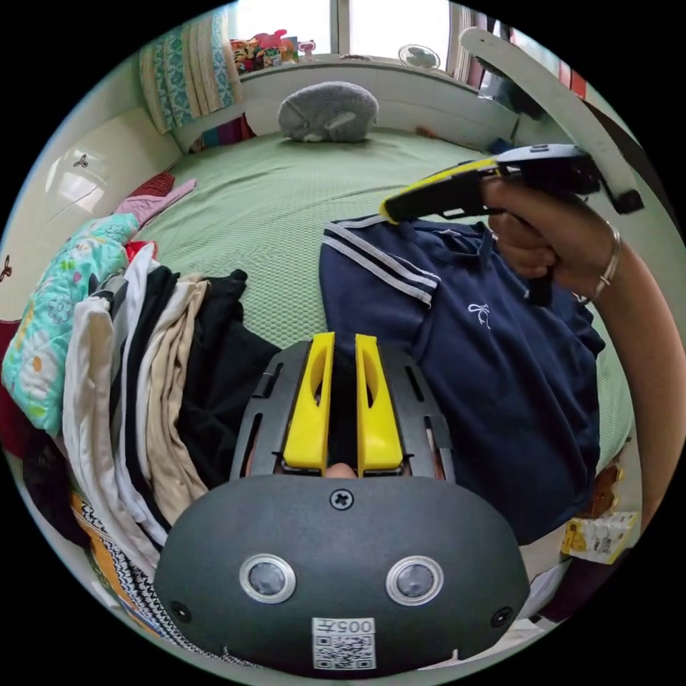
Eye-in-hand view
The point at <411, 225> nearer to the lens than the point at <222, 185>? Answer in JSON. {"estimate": true}
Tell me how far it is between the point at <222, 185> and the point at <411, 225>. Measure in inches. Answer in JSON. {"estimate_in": 28.3}
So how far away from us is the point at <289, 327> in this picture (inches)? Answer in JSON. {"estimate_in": 11.2}
